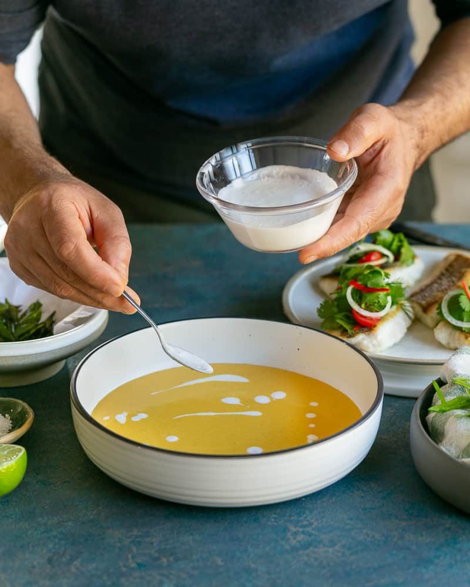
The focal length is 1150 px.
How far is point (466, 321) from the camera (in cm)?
88.3
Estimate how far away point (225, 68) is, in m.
1.092
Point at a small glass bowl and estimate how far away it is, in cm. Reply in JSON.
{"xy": [275, 218], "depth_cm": 79.3}
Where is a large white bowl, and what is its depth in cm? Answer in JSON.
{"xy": [228, 468], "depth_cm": 69.6}
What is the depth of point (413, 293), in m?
0.972
